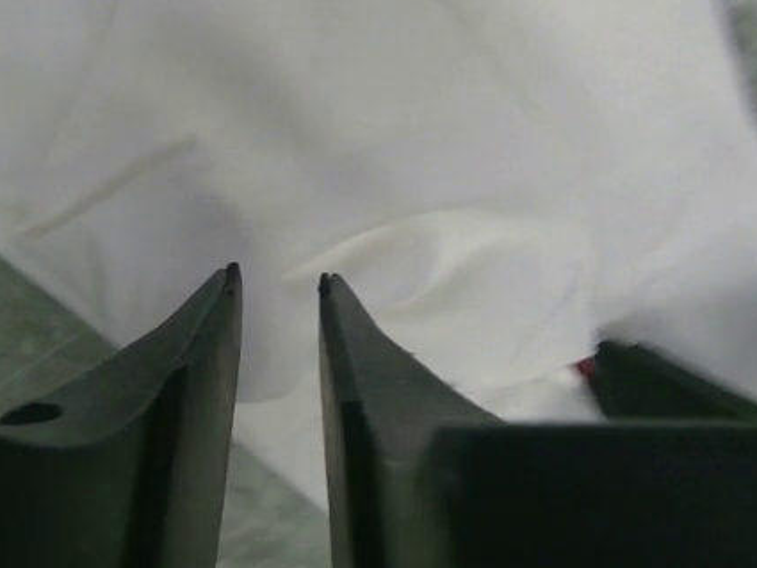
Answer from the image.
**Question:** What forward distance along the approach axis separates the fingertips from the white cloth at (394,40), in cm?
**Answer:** 10.2 centimeters

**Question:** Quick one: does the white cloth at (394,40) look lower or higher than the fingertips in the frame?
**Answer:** Higher

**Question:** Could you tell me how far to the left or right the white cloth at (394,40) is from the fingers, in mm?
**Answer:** Right by 32 millimeters

